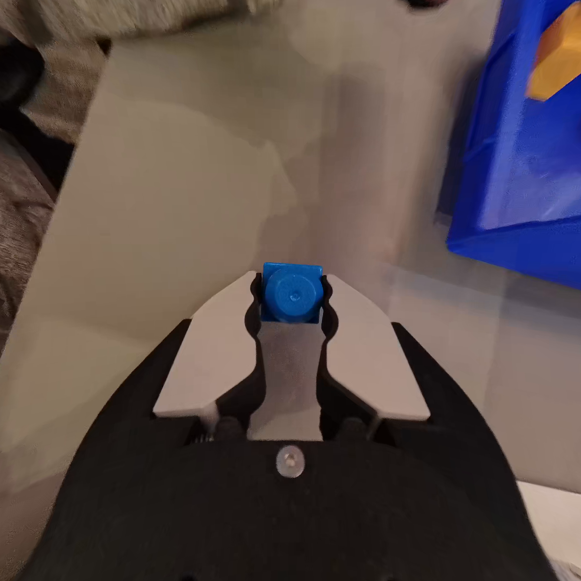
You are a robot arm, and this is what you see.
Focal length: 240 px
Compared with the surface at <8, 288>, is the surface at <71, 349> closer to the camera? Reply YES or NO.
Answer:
YES
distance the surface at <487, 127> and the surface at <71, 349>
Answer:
Looks like 31.9 cm.
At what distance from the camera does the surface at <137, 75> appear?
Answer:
19.0 cm from the camera.
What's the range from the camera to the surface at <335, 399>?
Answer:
About 7.2 cm from the camera.
